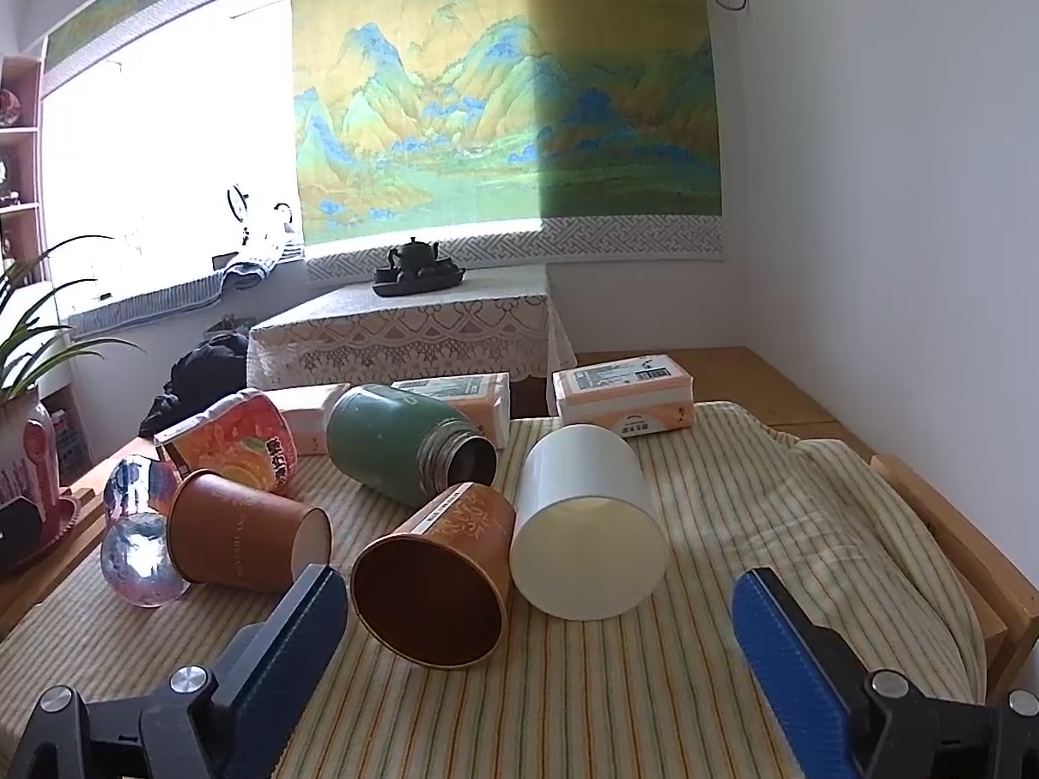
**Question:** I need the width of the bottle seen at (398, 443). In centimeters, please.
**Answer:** Roughly 7.3 centimeters.

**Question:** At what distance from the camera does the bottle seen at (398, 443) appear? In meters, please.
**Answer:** I'd say 0.337 meters.

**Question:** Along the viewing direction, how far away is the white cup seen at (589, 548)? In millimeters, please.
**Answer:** Around 241 millimeters.

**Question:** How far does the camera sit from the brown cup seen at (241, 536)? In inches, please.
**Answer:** 10.0 inches or so.

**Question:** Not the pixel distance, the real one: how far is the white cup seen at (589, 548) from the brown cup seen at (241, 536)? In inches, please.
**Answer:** approx 7.4 inches

